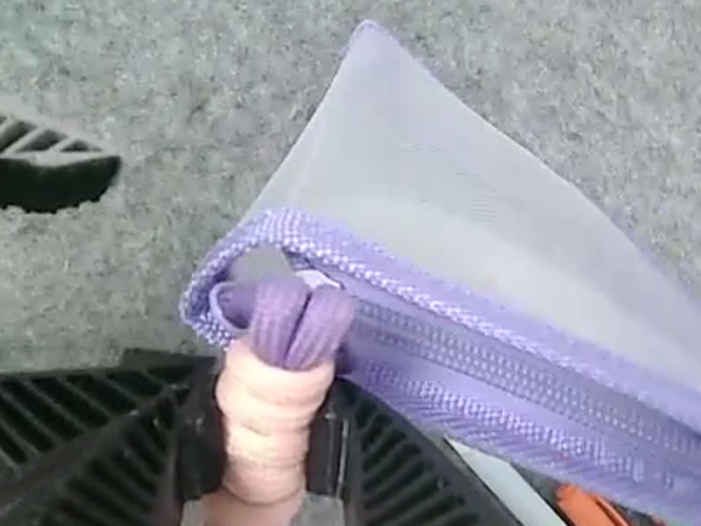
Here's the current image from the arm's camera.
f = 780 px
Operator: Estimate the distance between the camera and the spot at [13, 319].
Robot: About 282 millimeters.
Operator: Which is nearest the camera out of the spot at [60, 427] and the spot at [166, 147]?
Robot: The spot at [60, 427].
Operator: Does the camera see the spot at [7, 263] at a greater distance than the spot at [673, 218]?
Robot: No.
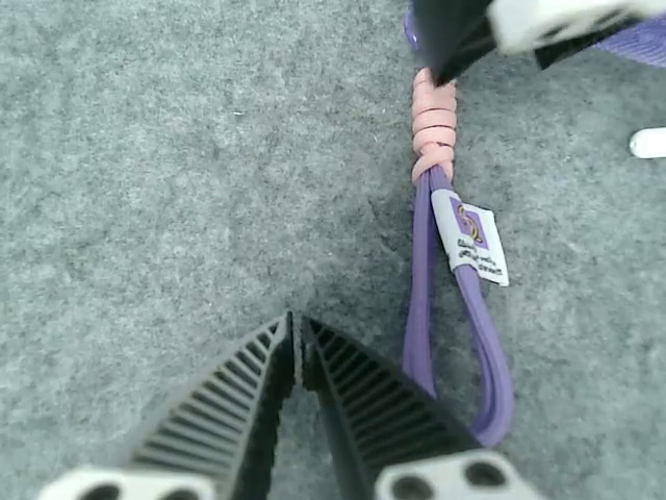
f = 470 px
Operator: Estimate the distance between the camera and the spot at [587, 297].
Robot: About 165 millimeters.
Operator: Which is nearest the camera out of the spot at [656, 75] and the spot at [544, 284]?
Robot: The spot at [544, 284].
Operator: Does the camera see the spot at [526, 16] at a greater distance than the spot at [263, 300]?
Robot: No.
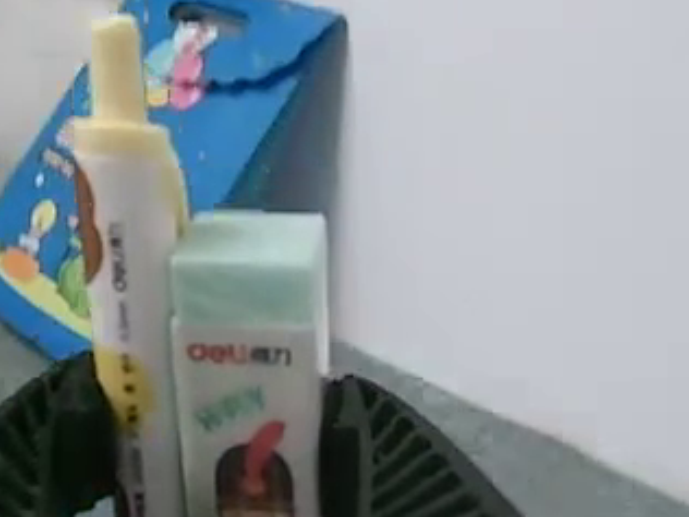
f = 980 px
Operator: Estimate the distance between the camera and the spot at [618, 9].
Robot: About 495 millimeters.
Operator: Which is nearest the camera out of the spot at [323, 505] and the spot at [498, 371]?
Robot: The spot at [323, 505].
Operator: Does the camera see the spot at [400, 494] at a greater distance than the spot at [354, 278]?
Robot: No.
